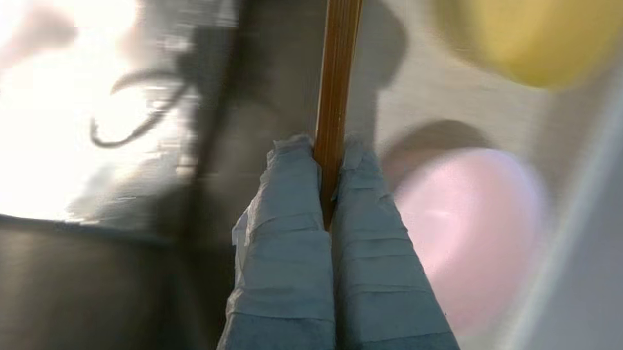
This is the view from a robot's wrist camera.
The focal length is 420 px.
Question: What's the depth of the spot at pixel x=187, y=280 in this frame?
Answer: 386 mm

Question: Say how far the spot at pixel x=198, y=213 is from the spot at pixel x=109, y=248.
Answer: 95 mm

Question: Say the depth of the spot at pixel x=205, y=139.
Answer: 421 mm

Question: For the log: distance between the spot at pixel x=187, y=280 and the spot at pixel x=91, y=224?
Answer: 117 mm

Question: I want to know how far the spot at pixel x=205, y=139 is from the spot at pixel x=371, y=28.
Answer: 233 mm

Question: Work out how far the spot at pixel x=164, y=244 is from the camera's viewpoint.
Answer: 432 mm

Question: Camera-to-spot at pixel x=109, y=248 range?
Answer: 402 mm

